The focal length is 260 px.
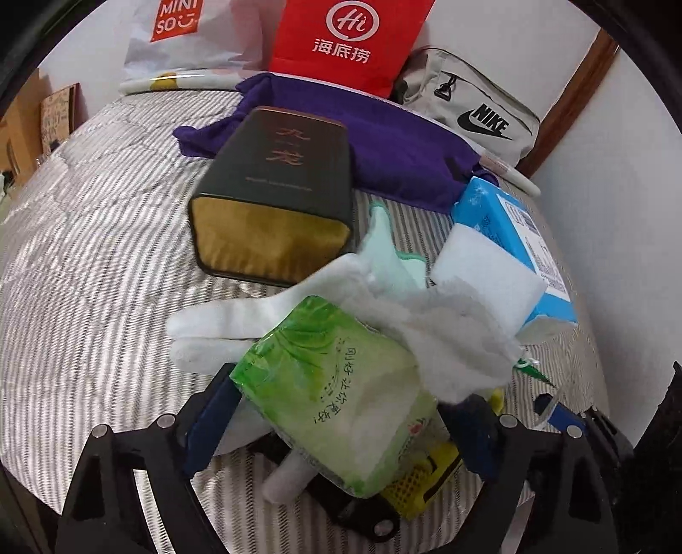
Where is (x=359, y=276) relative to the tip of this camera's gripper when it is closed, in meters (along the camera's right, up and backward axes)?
(0.013, 0.045, 0.000)

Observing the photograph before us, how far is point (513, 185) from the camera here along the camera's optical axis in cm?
45.5

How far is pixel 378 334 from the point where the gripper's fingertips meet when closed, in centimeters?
4.0

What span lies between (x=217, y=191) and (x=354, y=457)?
11.7 cm

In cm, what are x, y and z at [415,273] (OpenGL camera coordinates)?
(5.8, 1.6, -18.3)

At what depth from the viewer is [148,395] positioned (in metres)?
0.10

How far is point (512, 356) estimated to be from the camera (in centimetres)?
11.5

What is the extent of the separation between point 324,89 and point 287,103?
65 millimetres

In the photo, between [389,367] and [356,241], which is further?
[356,241]

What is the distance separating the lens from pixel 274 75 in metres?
0.26

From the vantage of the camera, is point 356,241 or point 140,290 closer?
point 140,290

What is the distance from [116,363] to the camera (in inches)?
4.04

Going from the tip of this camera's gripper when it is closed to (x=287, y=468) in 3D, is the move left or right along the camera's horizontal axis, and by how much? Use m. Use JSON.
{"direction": "left", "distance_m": 0.020}

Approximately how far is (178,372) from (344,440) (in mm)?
91

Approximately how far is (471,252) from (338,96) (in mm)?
307

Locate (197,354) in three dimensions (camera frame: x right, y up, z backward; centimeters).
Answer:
(-6.5, -2.8, -11.1)

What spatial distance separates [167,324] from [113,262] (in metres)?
0.07

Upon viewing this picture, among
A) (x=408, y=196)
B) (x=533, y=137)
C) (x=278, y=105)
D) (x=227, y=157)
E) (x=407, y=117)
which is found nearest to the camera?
(x=227, y=157)

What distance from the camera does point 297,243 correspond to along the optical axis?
125 mm

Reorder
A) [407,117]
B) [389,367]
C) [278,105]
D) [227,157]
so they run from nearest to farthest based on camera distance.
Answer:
[389,367] → [227,157] → [278,105] → [407,117]

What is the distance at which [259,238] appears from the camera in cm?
12.2

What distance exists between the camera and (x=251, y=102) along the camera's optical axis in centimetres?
20.6

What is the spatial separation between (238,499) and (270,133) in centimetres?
20.0

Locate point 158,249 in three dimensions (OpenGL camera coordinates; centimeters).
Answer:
(-11.6, 3.0, -14.2)

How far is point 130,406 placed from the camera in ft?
0.31

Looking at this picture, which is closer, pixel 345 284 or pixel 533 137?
pixel 345 284

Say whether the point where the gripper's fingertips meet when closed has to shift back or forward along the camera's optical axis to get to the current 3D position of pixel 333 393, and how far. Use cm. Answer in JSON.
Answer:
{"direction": "back", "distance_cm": 4.2}
